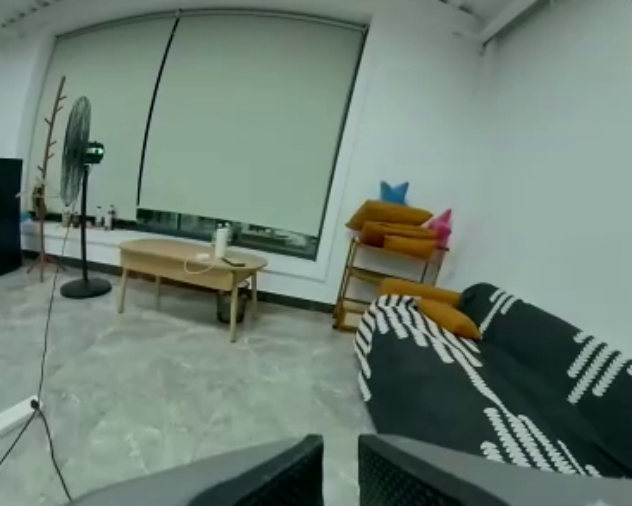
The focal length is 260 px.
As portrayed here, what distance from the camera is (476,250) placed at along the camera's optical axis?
1.630 metres

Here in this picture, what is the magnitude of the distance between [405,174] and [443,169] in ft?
0.990

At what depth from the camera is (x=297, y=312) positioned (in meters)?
2.056

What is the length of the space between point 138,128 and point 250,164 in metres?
1.114

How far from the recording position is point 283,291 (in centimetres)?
209.8

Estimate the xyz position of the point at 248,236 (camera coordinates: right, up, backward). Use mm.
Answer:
(-555, 144, -2174)

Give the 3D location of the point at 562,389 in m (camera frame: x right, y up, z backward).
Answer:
(0.908, -0.453, -0.632)

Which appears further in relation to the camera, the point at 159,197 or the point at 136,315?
the point at 159,197

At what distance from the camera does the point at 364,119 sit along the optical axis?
1.920 meters

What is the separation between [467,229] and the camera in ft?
5.872

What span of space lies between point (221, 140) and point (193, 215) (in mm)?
657

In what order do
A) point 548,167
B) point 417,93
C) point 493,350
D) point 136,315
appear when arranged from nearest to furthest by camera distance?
point 493,350
point 548,167
point 136,315
point 417,93

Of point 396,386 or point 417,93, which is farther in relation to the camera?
point 417,93

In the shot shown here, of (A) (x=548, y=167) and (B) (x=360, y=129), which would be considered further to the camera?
(B) (x=360, y=129)

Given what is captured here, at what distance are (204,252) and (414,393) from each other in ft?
4.504

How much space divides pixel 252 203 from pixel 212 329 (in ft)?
3.495

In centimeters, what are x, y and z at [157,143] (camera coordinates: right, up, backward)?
(-134.3, 98.3, -207.6)

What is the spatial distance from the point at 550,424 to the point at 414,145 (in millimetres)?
1925

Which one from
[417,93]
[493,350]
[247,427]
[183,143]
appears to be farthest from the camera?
[183,143]

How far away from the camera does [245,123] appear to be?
2032 millimetres

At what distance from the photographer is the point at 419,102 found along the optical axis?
1864 millimetres

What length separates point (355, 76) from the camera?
6.337 feet

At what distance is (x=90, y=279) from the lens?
1.724 m
